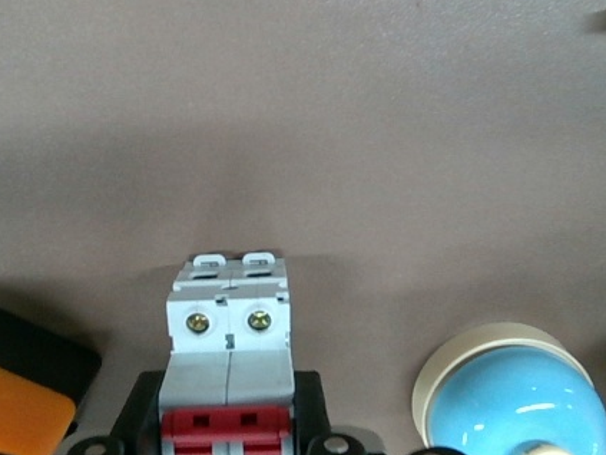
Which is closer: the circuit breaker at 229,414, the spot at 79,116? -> The circuit breaker at 229,414.
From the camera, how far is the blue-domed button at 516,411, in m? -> 0.181 m.
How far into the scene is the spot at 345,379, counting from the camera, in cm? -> 21.5 cm.
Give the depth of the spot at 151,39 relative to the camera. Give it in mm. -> 179 mm.
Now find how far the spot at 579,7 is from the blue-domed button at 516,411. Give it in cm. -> 13.1 cm.
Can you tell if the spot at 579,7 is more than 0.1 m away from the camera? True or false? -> True.
